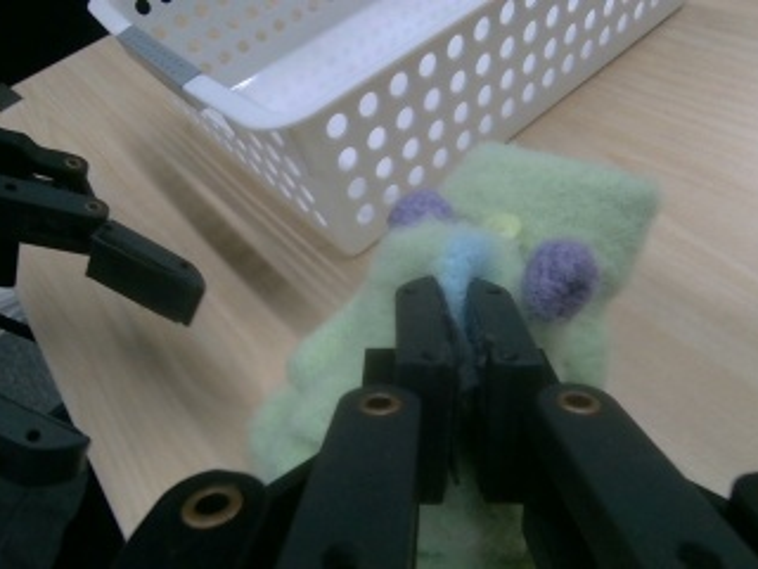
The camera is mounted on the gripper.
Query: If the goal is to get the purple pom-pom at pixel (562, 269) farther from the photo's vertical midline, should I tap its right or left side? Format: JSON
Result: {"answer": "left"}
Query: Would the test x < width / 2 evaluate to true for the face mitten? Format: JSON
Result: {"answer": "no"}
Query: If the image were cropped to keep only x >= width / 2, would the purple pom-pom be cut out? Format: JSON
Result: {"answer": "no"}
